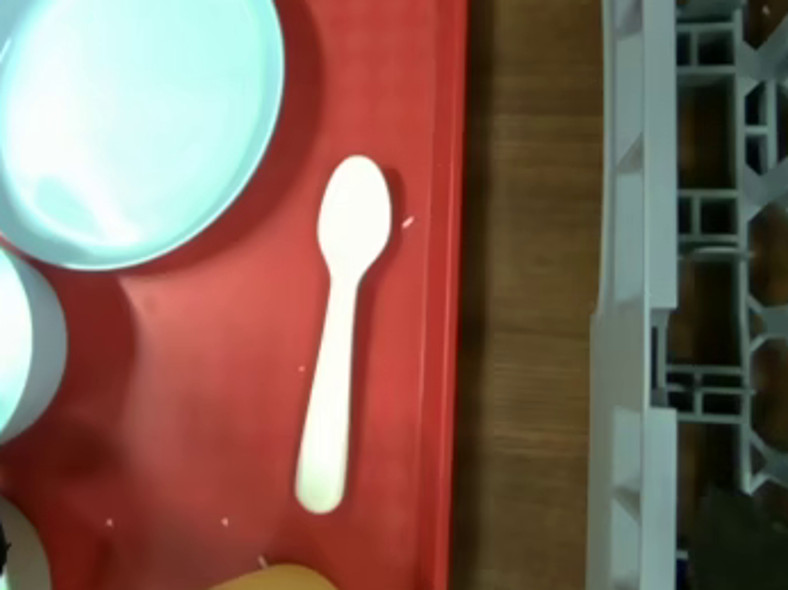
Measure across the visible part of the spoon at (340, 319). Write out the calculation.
Physical size ≈ 15.8 cm
Opposite edges: (313, 510), (364, 159)
Size in pixels = √((364 - 313)² + (510 - 159)²) = 355 px
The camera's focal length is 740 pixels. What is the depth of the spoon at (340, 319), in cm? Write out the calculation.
Depth = focal length · physical size / size in pixels = 740 · 15.8 / 355 = 32.9 cm
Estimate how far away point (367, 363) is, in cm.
33.5
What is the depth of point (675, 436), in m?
0.212
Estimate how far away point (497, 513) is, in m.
0.316
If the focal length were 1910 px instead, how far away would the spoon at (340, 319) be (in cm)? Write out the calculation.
Depth = focal length · physical size / size in pixels = 1910 · 15.8 / 355 = 85.0 cm
